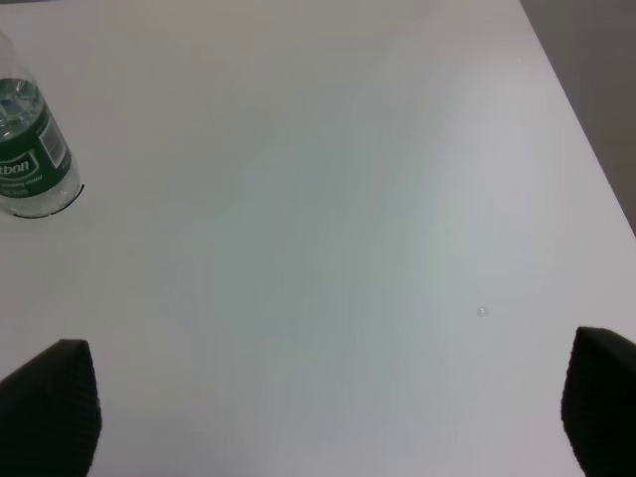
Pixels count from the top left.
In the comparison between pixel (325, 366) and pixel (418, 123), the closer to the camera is pixel (325, 366).
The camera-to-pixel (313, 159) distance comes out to 46.6 centimeters.
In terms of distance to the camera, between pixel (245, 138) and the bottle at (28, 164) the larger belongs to pixel (245, 138).
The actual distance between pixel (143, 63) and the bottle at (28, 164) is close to 18.5 centimeters.
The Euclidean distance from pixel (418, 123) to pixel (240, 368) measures 25.1 centimeters.
